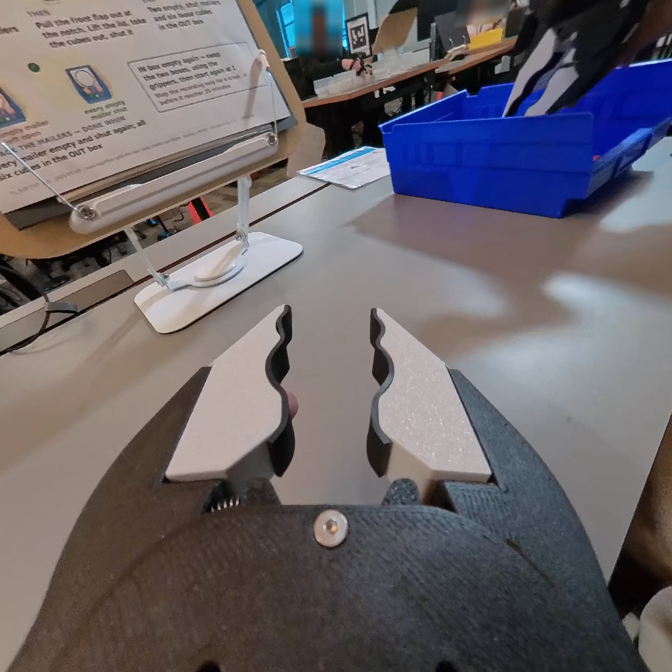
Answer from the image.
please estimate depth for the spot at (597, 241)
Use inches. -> Approx. 11.1 inches
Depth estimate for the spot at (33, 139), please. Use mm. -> Approx. 215 millimetres
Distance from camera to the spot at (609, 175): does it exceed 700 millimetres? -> No
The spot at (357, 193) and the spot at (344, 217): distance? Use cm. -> Approx. 11.6 centimetres
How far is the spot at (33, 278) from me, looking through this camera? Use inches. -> Approx. 105.3 inches
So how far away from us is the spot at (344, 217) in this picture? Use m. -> Approx. 0.471 metres
